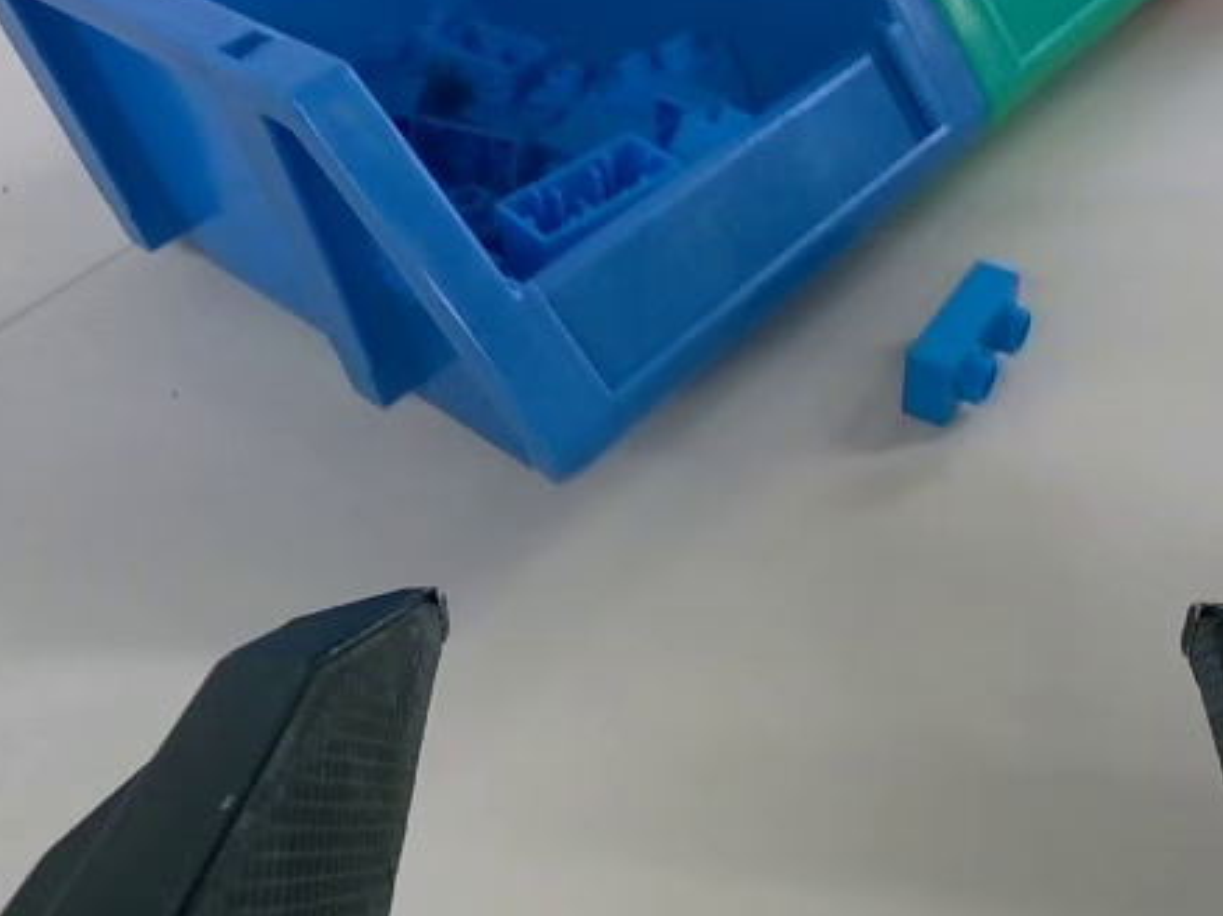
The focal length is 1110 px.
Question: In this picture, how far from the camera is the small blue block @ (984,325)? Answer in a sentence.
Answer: From the viewpoint of this photo, the small blue block @ (984,325) is 20.4 centimetres away.

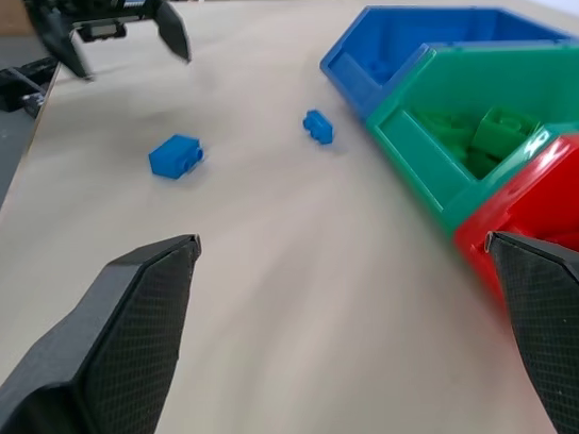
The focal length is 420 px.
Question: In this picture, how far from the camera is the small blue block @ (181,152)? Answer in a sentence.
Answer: From the viewpoint of this photo, the small blue block @ (181,152) is 27.3 centimetres away.

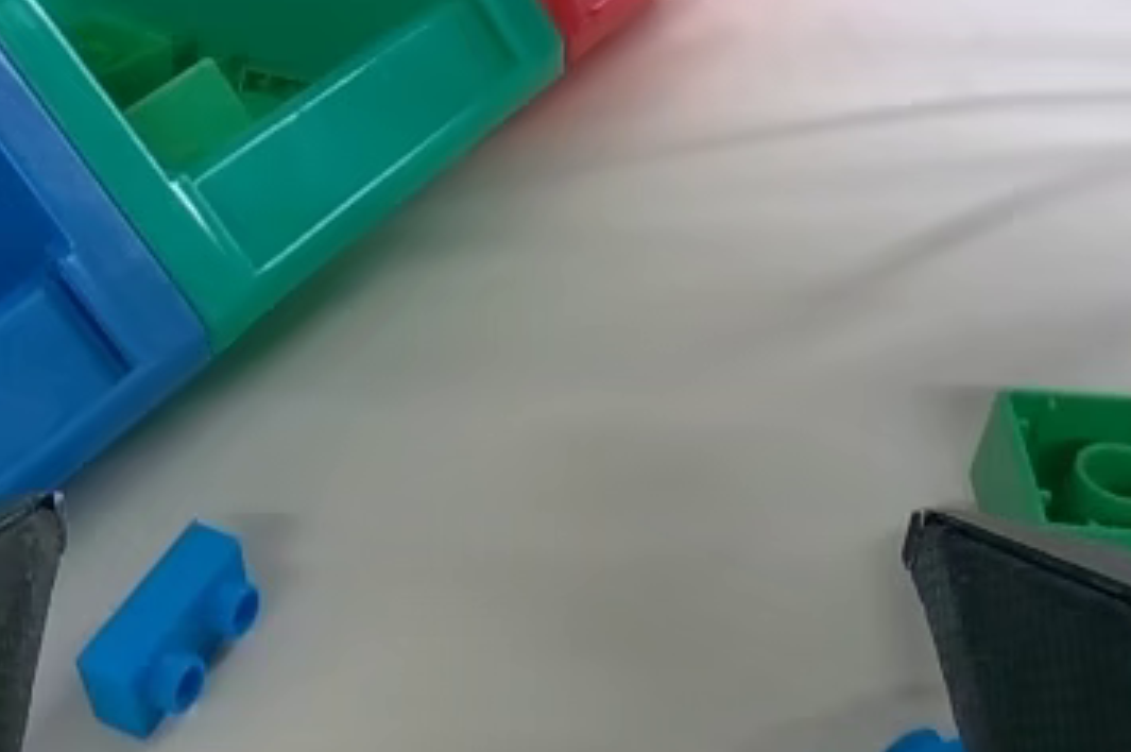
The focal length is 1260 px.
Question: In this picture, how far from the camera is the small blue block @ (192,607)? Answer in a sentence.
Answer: From the viewpoint of this photo, the small blue block @ (192,607) is 19.1 centimetres away.

